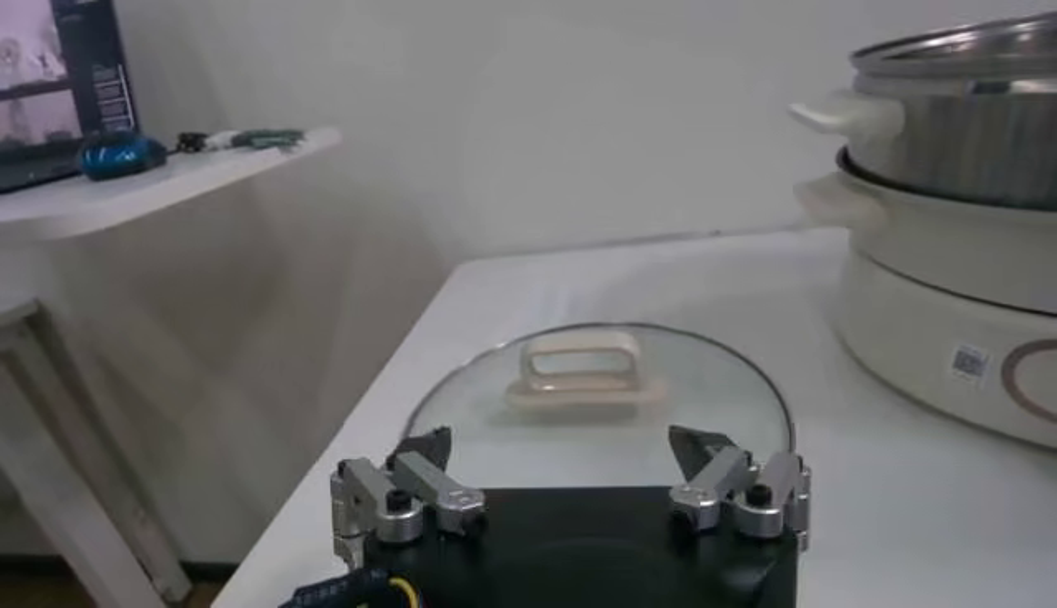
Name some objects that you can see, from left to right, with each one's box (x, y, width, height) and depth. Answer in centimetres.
1. white side table: [0, 127, 342, 119]; 36.0 cm
2. blue computer mouse: [78, 132, 89, 48]; 47.7 cm
3. glass pot lid: [405, 324, 389, 163]; 43.1 cm
4. stainless steel steamer pot: [789, 13, 268, 197]; 27.9 cm
5. white electric cooker: [796, 165, 261, 283]; 31.8 cm
6. glass pot lid: [851, 12, 206, 69]; 42.2 cm

